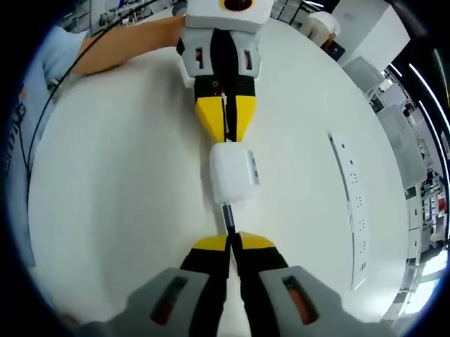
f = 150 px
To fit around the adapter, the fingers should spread 38 mm.
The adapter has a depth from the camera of 114 mm.
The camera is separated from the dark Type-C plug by 119 mm.
